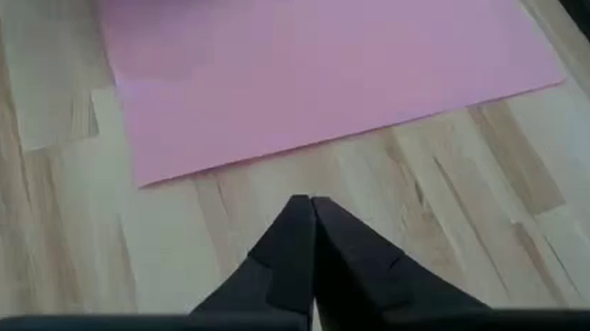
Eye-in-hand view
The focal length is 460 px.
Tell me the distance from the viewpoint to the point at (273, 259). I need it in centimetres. ~7.3 centimeters.
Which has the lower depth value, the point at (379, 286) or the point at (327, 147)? The point at (379, 286).
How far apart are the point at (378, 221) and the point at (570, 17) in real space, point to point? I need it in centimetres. ~24.0 centimeters.
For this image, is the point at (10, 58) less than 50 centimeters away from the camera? Yes.
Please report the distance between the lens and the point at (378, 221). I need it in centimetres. ~27.1 centimeters.
